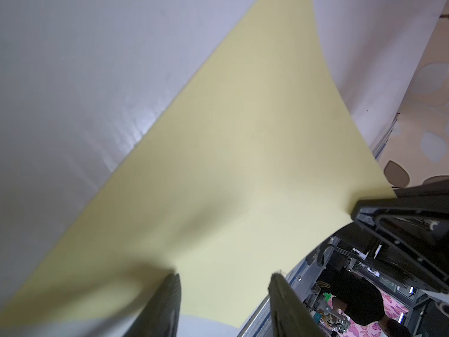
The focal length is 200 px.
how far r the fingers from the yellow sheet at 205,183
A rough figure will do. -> Roughly 2 in.
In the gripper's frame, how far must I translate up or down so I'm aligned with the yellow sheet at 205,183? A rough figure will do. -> Up 2 in.
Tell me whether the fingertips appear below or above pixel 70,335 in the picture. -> Above.
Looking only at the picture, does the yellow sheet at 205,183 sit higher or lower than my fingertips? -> Higher.
